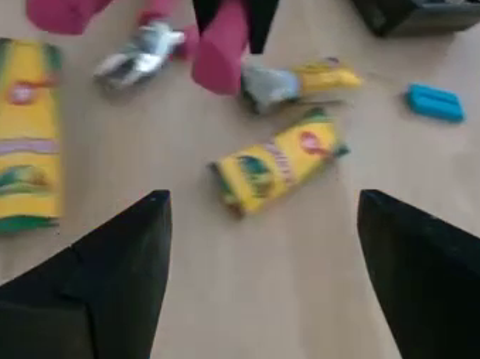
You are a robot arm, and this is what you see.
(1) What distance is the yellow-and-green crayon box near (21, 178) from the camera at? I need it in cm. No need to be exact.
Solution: 20 cm
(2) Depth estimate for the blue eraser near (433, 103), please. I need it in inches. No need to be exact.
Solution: 14 in
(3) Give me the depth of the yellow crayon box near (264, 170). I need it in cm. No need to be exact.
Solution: 25 cm
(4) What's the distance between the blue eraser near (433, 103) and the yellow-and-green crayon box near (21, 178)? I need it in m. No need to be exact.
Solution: 0.31 m
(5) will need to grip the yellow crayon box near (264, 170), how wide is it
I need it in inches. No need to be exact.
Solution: 1 in
